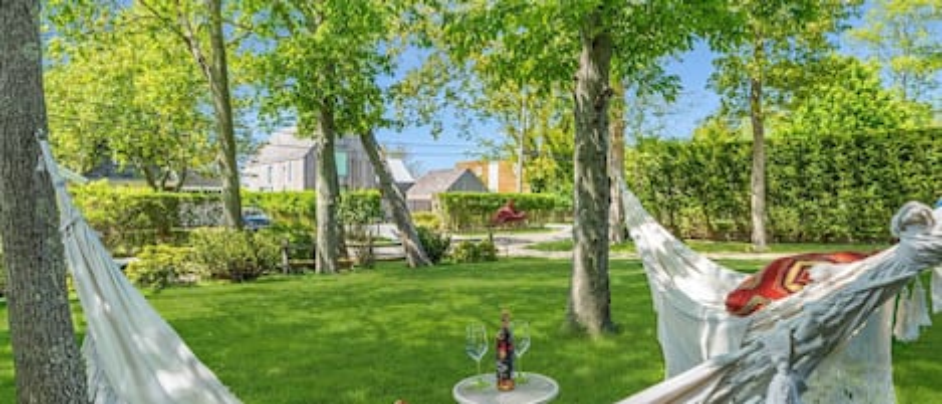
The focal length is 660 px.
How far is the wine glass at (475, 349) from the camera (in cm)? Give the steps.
Endpoints: (479, 322), (476, 384)
Real size ≈ 26.1 cm
Size in the image = √((479 − 476)² + (384 − 322)²) = 62 px
Distance = focal length × real size / size in the image = 660 × 26.1 / 62 = 277.8 cm
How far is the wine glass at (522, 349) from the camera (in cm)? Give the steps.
Endpoints: (518, 320), (521, 380)
Real size ≈ 25.6 cm
Size in the image = √((521 − 518)² + (380 − 320)²) = 60 px
Distance = focal length × real size / size in the image = 660 × 25.6 / 60 = 281.6 cm
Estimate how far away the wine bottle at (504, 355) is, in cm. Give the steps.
Endpoints: (504, 310), (504, 391)
Real size ≈ 32.1 cm
Size in the image = 391 − 310 = 81 px
Distance = focal length × real size / size in the image = 660 × 32.1 / 81 = 261.6 cm
